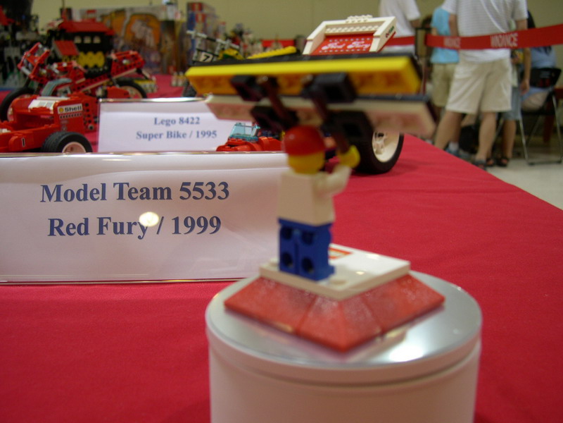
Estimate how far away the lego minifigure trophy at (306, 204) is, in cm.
18.5
